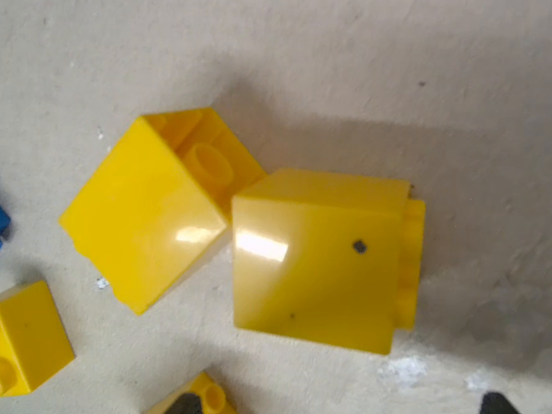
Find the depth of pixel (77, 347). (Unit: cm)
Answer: 17.7 cm
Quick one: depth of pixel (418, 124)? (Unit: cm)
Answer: 10.7 cm
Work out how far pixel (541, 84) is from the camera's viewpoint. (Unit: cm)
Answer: 9.3 cm
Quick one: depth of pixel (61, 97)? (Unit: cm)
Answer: 14.8 cm
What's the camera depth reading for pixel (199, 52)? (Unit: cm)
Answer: 12.5 cm
